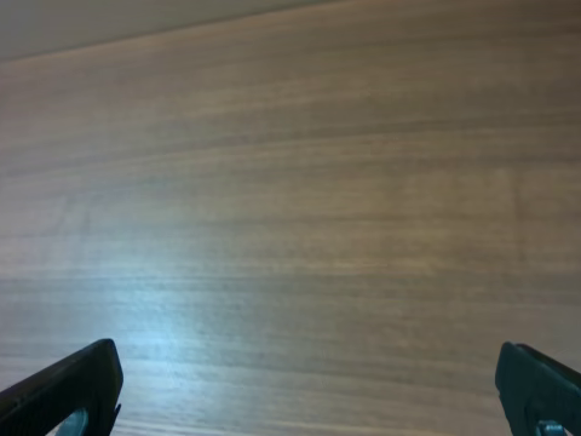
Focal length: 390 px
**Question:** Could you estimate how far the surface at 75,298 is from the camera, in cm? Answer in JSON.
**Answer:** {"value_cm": 40.5}

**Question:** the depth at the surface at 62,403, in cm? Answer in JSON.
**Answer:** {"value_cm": 7.6}

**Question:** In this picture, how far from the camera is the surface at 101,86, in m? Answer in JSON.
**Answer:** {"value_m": 0.568}

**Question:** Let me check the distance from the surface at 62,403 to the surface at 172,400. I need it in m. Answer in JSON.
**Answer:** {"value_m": 0.282}

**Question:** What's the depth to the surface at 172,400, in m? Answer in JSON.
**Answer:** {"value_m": 0.328}

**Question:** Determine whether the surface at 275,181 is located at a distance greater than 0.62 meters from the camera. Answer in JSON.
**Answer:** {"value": false}

